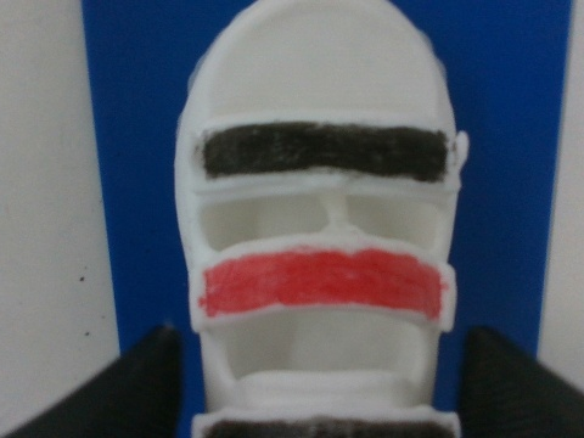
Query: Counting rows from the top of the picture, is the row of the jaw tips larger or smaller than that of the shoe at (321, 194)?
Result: larger
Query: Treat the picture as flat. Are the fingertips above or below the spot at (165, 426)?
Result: above
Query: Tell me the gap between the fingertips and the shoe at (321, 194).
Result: 4.5 cm
